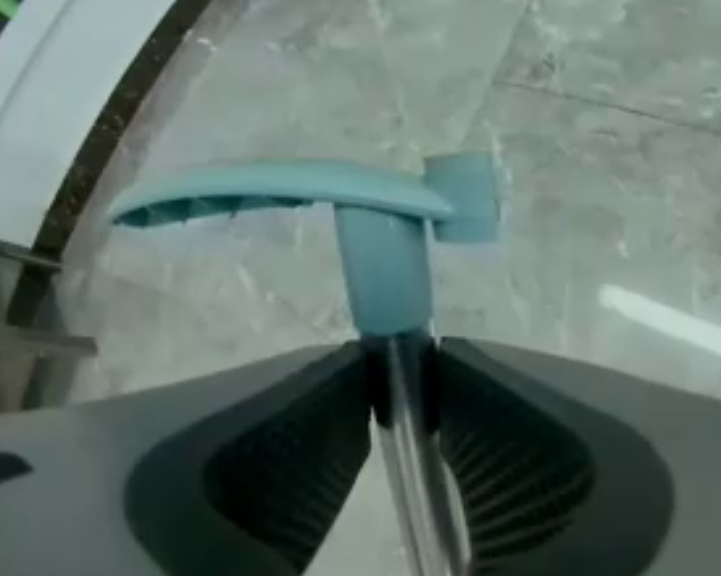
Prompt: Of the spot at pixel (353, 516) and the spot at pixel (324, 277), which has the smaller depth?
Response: The spot at pixel (353, 516), it seems.

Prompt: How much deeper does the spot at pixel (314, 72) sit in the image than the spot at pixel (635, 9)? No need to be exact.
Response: Close to 0.29 metres.

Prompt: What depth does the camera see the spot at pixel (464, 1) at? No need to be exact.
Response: Roughly 0.50 metres from the viewpoint.

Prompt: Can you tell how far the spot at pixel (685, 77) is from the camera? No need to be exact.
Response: Approximately 0.33 metres.

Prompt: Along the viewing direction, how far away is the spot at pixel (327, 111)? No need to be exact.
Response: Depth: 0.61 metres.

